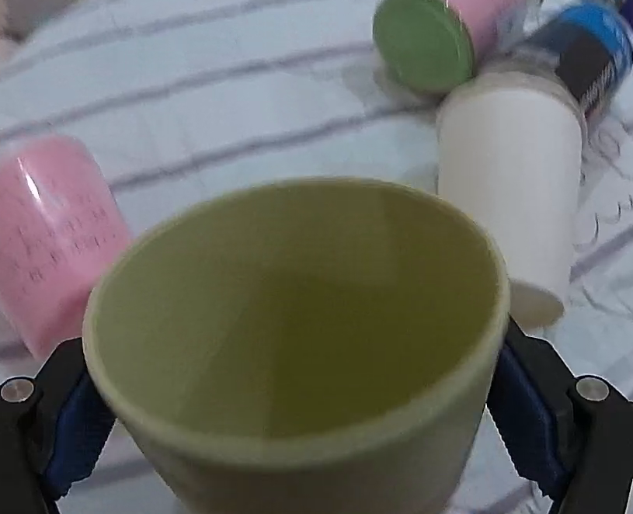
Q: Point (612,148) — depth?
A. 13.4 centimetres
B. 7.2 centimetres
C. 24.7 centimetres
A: C
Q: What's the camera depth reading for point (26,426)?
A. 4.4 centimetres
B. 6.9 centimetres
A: B
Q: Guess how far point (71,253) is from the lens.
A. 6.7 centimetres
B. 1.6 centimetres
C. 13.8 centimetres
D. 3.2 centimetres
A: C
